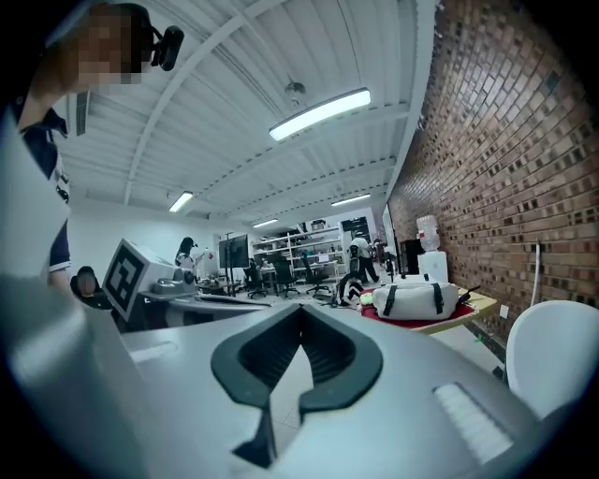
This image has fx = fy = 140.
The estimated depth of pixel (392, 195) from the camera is three hundred fifty-one centimetres.
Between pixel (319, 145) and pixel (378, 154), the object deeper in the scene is pixel (378, 154).
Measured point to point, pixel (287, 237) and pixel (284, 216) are eighty-one centimetres apart.
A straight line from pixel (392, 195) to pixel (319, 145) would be two hundred sixty centimetres long.
